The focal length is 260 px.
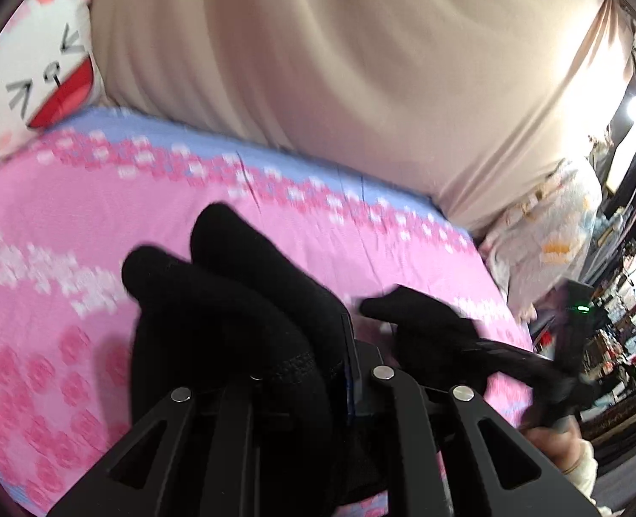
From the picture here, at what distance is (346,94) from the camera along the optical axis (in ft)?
1.314

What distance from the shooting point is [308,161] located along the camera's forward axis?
595 millimetres

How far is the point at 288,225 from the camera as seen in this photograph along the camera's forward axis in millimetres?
409

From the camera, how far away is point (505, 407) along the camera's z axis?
12.77 inches

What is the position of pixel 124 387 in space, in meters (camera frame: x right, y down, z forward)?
(-0.162, 0.108, 0.153)

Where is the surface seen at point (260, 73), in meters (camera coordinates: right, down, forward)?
(-0.104, -0.326, 0.369)

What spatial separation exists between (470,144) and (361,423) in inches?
26.56

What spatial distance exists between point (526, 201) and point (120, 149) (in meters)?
1.074

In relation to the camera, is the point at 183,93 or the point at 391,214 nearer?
the point at 183,93

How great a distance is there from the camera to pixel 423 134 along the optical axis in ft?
1.610

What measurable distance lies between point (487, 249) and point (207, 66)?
36.18 inches

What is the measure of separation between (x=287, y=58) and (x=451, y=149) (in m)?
0.433

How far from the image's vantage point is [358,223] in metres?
0.519

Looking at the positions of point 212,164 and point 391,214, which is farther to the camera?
point 391,214

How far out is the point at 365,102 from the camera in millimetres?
418

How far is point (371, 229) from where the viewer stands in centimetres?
52.4

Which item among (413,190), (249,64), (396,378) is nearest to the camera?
(396,378)

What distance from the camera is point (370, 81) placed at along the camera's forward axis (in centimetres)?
38.1

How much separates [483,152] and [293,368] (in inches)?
28.46

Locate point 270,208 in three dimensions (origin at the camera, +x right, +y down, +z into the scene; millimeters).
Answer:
(-78, -81, 418)

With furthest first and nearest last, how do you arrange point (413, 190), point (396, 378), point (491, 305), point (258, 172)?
point (413, 190) > point (491, 305) > point (258, 172) > point (396, 378)

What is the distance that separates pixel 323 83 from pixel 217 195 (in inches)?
10.35

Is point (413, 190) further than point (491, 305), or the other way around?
point (413, 190)
